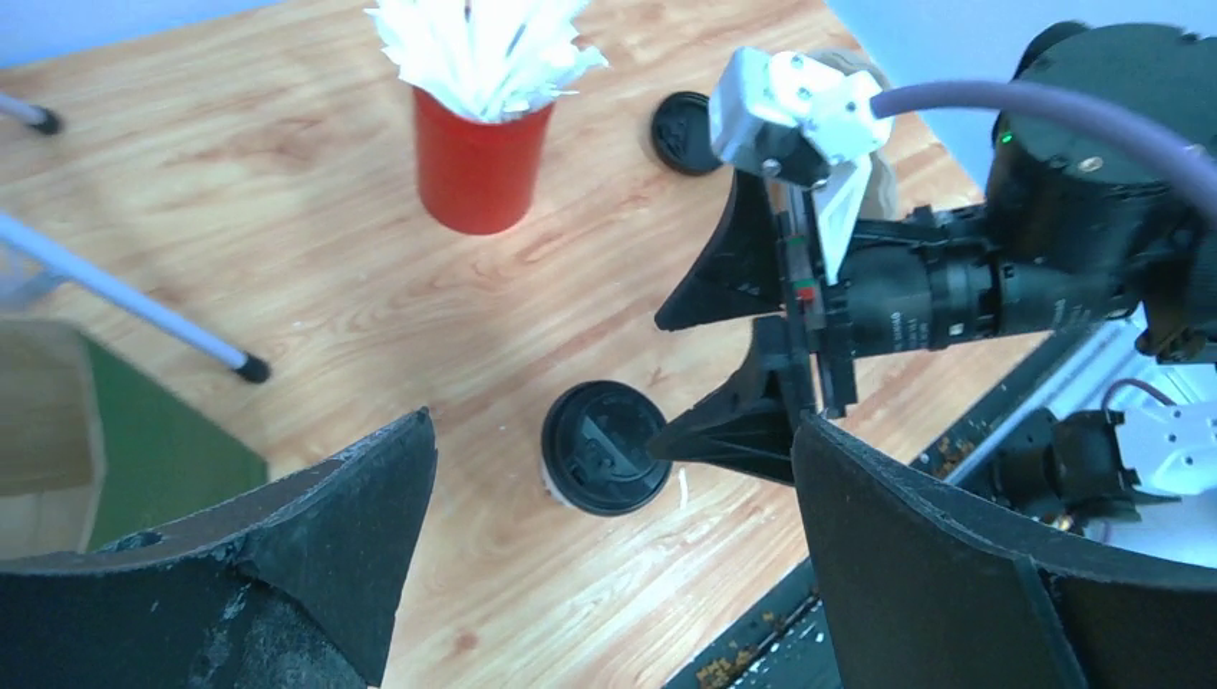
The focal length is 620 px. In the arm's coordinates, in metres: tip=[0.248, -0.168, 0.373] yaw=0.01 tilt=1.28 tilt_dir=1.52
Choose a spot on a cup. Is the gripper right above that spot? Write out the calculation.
Cup: pixel (480, 158)
Where the gripper would land: (506, 542)
Offset right in the picture ≈ -0.048 m
Offset up in the picture ≈ 0.262 m
Picture right, in the arm's axes = (cos(yaw), sin(yaw)) = (cos(0.01), sin(0.01)) = (1.000, 0.010)
Picture up, in the arm's axes = (-sin(yaw), cos(yaw)) = (-0.010, 1.000)
Move = offset right × picture right + offset up × picture up = -0.048 × (1.000, 0.010) + 0.262 × (-0.010, 1.000) = (-0.051, 0.262) m
Goal = tip + move = (0.248, -0.168) + (-0.051, 0.262) = (0.197, 0.094) m
Length of the move = √((-0.051)² + 0.262²) = 0.267 m
Lined up (within 0.02 m)? 0.267 ≥ 0.02, so no
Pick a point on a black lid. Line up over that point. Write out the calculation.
Black lid: pixel (602, 419)
Where the gripper would land: (506, 542)
Offset right in the picture ≈ 0.049 m
Offset up in the picture ≈ 0.071 m
Picture right, in the arm's axes = (cos(yaw), sin(yaw)) = (cos(0.01), sin(0.01)) = (1.000, 0.010)
Picture up, in the arm's axes = (-sin(yaw), cos(yaw)) = (-0.010, 1.000)
Move = offset right × picture right + offset up × picture up = 0.049 × (1.000, 0.010) + 0.071 × (-0.010, 1.000) = (0.048, 0.071) m
Goal = tip + move = (0.248, -0.168) + (0.048, 0.071) = (0.296, -0.097) m
Length of the move = √(0.048² + 0.071²) = 0.086 m
Lined up before the move (within 0.02 m)? 0.086 ≥ 0.02, so no
